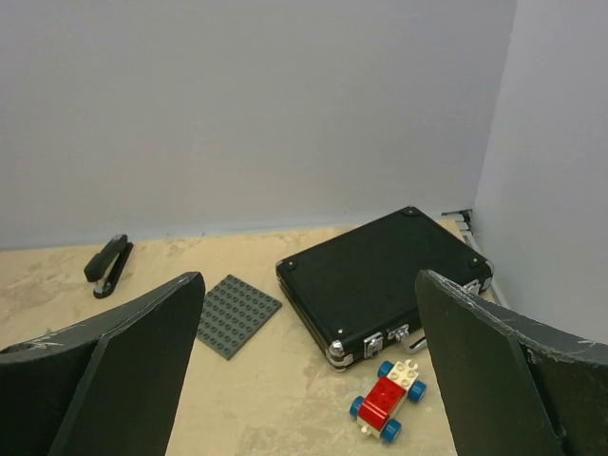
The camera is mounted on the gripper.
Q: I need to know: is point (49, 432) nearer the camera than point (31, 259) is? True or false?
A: true
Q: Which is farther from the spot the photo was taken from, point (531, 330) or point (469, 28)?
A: point (469, 28)
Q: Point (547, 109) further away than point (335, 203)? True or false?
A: false
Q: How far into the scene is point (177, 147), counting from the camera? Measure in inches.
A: roughly 28 inches
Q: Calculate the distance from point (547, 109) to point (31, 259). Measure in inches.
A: roughly 39 inches
